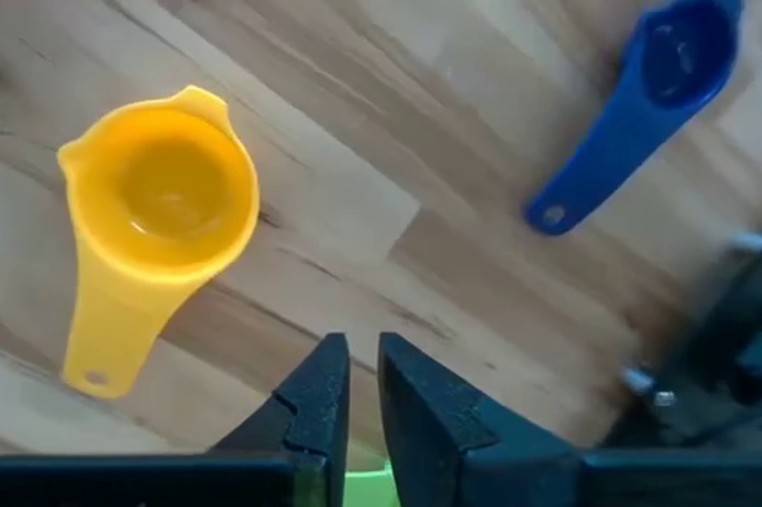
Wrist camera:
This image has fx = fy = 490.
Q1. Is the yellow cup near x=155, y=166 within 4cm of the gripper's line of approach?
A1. No.

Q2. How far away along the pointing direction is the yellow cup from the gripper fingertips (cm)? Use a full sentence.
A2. The forward offset of the yellow cup from the gripper's fingertips along the gripper's axis is 11.7cm.

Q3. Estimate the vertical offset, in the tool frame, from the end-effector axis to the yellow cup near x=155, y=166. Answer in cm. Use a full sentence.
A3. The TCP, moving up or down in the gripper's frame to center on the yellow cup near x=155, y=166, needs to go 2.4cm up.

